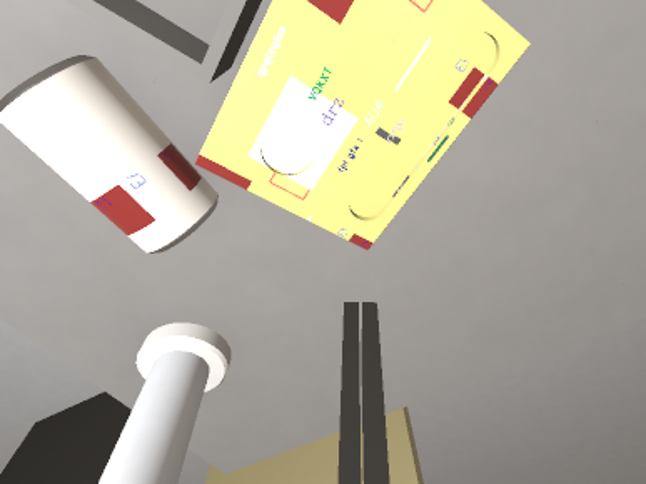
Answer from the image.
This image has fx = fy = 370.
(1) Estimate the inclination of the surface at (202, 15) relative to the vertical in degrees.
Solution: 90°
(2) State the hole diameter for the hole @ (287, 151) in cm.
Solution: 3 cm
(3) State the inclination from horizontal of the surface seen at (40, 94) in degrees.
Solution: 24°
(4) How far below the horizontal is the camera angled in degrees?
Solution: 56°
